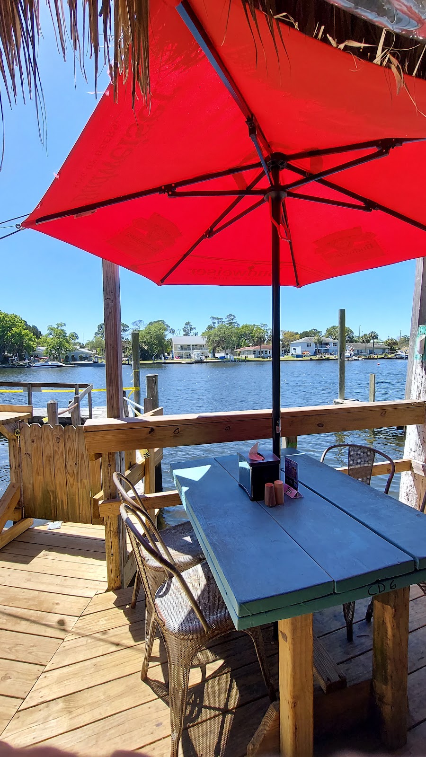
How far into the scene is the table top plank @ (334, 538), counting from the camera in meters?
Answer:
1.44
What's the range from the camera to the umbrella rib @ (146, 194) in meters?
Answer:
1.80
